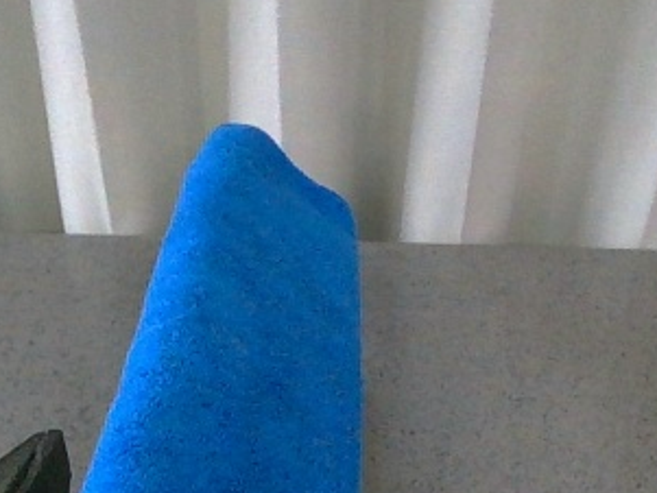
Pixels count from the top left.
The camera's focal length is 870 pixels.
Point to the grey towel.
No grey towel in view
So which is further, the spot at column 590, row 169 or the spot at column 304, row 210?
spot at column 590, row 169
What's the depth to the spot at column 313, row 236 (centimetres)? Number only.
46.6
